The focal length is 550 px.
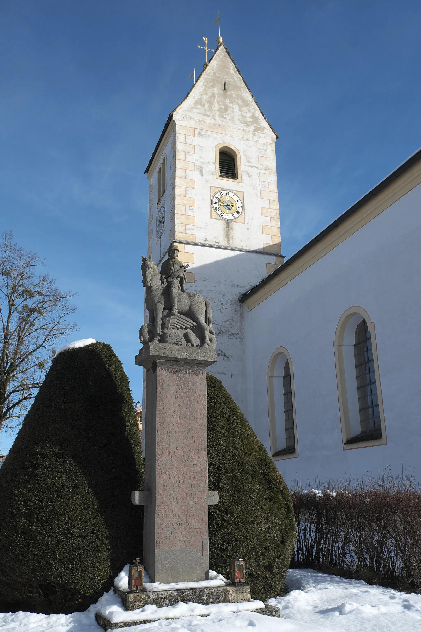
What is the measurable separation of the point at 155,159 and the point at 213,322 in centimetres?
1037

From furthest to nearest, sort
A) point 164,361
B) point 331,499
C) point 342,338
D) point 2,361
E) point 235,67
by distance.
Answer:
point 235,67 → point 2,361 → point 342,338 → point 331,499 → point 164,361

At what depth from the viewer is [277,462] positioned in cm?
1645

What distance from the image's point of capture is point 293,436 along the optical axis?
16.8 m

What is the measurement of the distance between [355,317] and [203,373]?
295 inches

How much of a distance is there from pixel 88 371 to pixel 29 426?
1070mm

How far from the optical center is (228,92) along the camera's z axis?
80.4 feet

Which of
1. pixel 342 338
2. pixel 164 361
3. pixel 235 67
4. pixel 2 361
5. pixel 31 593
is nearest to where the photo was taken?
pixel 31 593

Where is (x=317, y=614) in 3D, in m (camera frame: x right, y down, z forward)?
(1.21, 3.36, 6.15)

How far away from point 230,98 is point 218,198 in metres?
5.57

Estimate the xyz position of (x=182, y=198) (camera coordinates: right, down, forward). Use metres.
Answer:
(-1.11, -4.63, 21.50)

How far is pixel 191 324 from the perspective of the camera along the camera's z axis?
25.5 ft

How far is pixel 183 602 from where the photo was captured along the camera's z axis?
5.95 m

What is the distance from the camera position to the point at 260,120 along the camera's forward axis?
24625 mm

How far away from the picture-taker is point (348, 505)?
8.17 m

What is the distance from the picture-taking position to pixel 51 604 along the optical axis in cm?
603

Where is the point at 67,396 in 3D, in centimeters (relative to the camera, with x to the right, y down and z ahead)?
(-189, 106, 719)

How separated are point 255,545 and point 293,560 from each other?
2655 mm

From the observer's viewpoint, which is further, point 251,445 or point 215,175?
point 215,175

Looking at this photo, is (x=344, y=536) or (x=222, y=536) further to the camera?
(x=344, y=536)

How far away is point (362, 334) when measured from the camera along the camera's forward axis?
45.4ft

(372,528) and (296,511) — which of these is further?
(296,511)

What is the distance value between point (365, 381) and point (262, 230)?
33.3 feet
